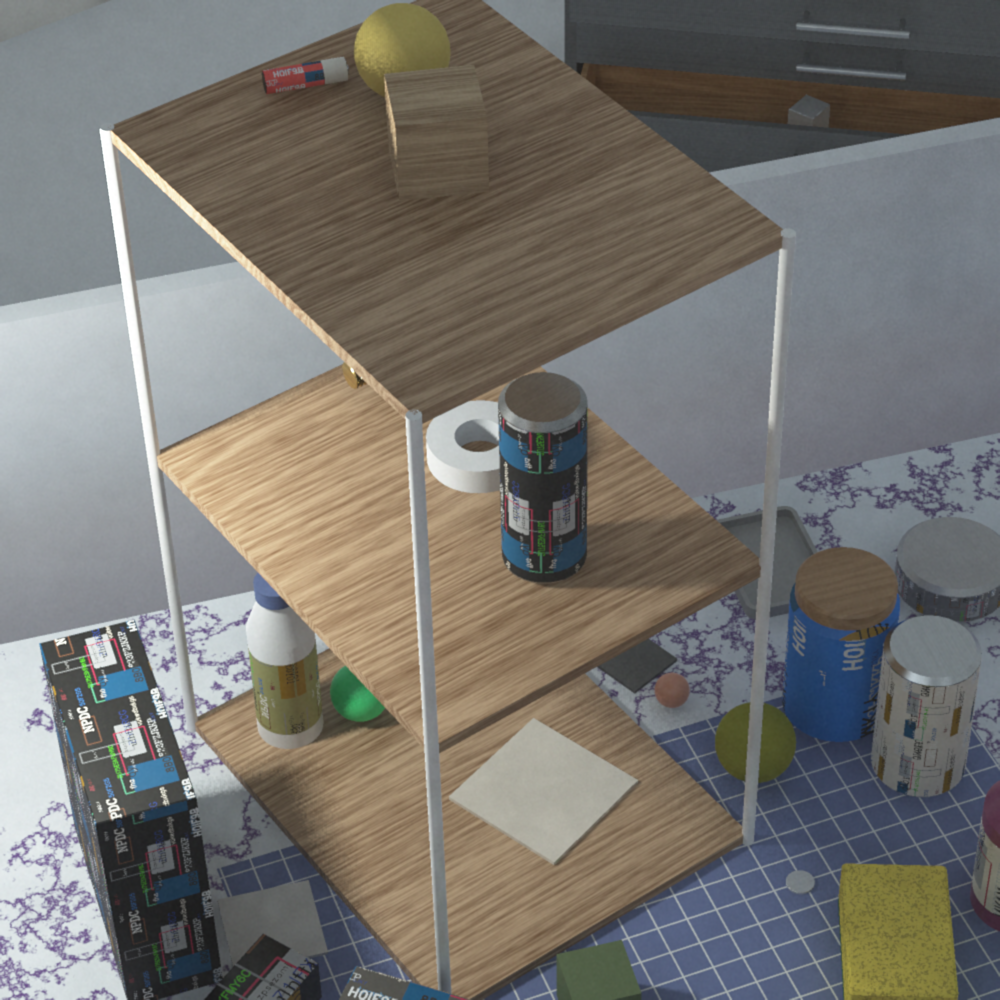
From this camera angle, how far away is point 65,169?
3750 mm

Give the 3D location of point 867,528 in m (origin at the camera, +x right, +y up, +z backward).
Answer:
(0.283, -0.022, -2.120)

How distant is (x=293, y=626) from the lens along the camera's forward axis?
6.173 feet

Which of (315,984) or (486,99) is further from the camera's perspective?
(315,984)

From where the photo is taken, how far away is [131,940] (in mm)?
1760

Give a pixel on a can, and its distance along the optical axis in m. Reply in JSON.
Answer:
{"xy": [925, 705], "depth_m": 1.853}

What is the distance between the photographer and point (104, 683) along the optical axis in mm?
1761

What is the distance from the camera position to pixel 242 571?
7.406 feet

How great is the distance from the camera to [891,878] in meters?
1.82

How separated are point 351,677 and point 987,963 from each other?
48.1cm

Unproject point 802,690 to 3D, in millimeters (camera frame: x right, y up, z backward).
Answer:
(213, -134, -1935)

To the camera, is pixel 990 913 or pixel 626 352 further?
pixel 626 352

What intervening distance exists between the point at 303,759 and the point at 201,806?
0.08m

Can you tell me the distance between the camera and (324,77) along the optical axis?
1.64 m

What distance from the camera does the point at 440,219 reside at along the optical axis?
1.55 meters

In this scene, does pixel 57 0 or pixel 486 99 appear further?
pixel 57 0

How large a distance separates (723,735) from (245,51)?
7.387 ft

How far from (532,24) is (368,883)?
2324mm
